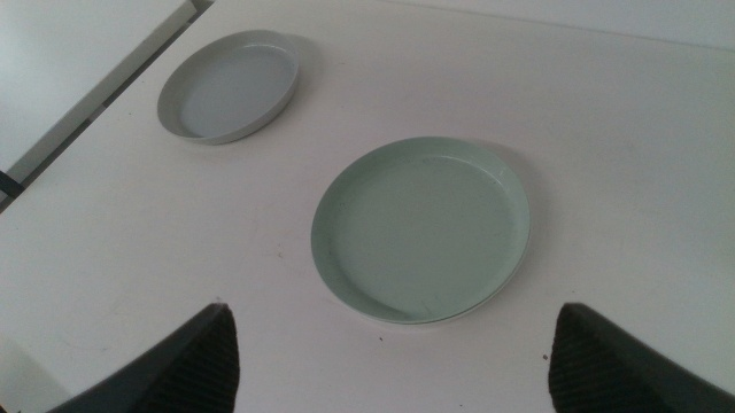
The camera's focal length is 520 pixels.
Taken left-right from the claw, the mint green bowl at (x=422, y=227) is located 3.9 centimeters right.
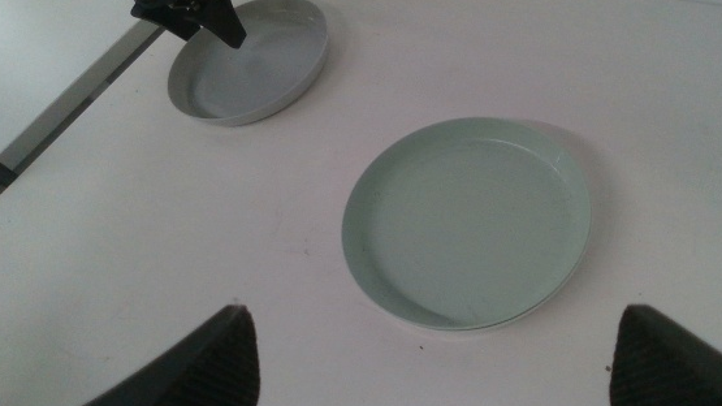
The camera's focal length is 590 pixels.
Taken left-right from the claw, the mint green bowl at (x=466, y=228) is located 3.9 centimeters right.
